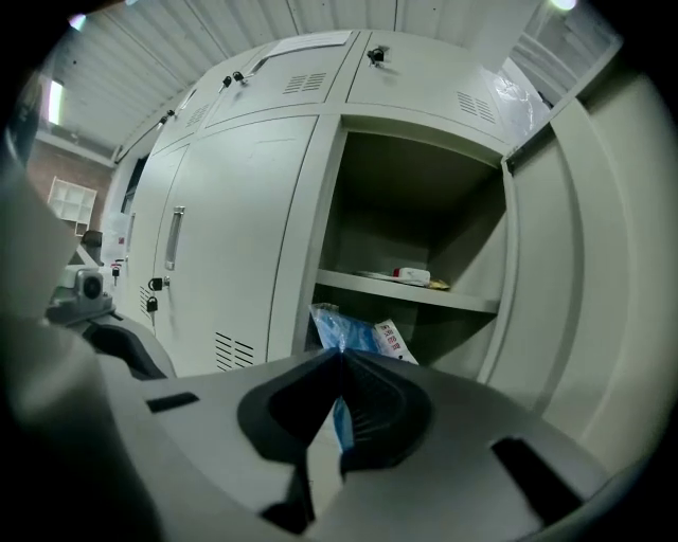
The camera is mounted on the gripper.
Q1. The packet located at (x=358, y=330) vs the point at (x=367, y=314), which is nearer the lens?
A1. The packet located at (x=358, y=330)

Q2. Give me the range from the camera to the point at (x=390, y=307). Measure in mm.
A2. 554 mm

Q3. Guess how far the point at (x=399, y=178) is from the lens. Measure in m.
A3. 0.294 m

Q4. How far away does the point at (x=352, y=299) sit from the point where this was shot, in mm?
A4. 570 mm

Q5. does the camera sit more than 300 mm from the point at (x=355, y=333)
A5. No

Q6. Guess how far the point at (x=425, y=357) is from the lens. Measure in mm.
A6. 401 mm

